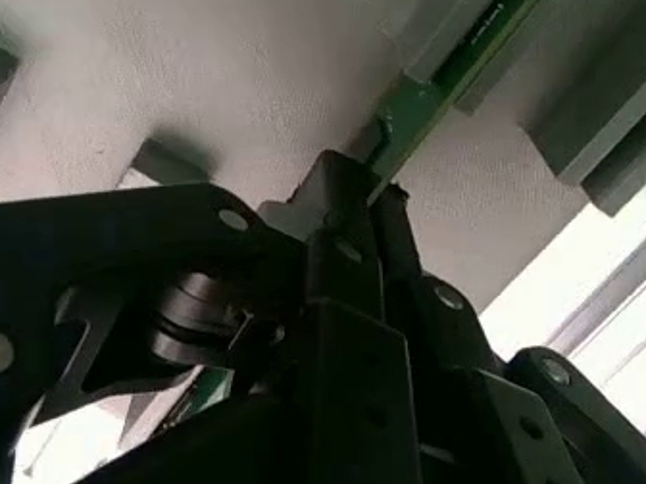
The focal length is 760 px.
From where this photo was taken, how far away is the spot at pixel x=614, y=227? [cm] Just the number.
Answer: 18.4
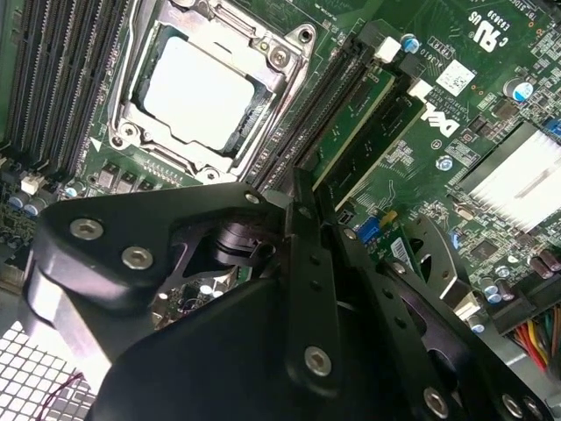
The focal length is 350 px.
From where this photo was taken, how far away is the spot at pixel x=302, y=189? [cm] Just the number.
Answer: 14.1
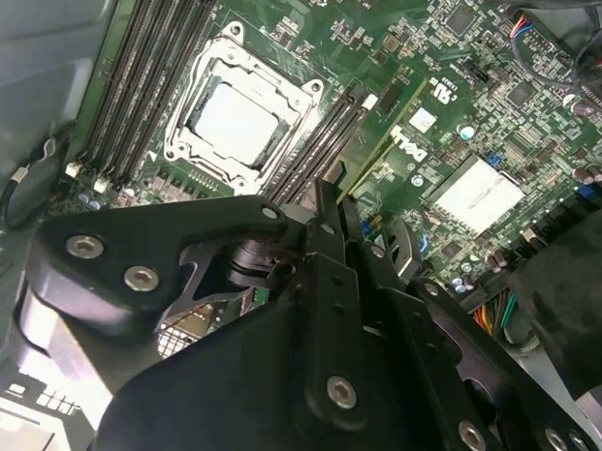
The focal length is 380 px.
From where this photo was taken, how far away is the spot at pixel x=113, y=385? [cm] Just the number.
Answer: 6.2
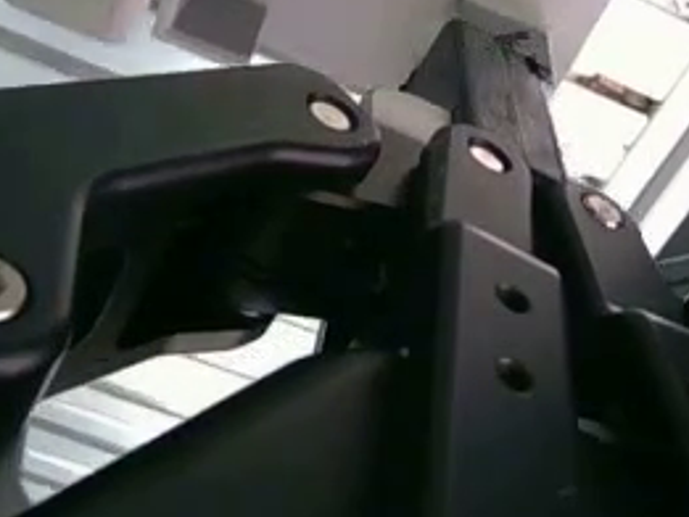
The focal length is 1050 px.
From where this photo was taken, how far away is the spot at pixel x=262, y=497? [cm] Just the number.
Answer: 7.4
